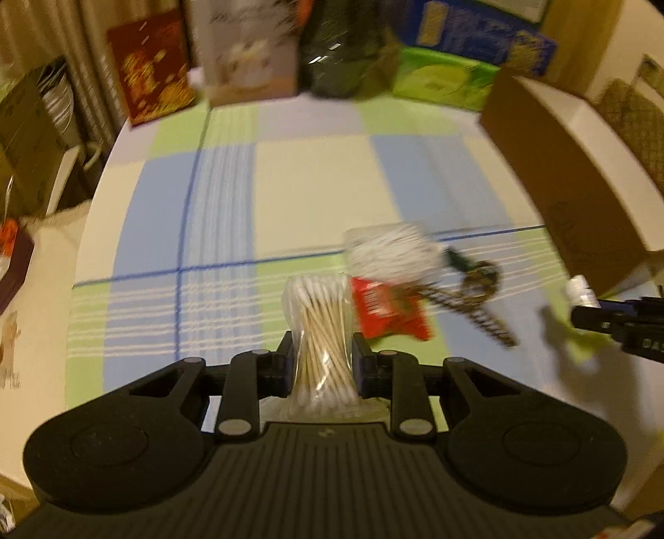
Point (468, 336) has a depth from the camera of 24.6 centimeters.
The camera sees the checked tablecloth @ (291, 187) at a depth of 32.0 centimeters.
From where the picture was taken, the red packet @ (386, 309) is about 21.7 centimeters away.
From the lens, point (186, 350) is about 22.2 centimeters away.
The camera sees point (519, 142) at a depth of 34.4 centimeters.
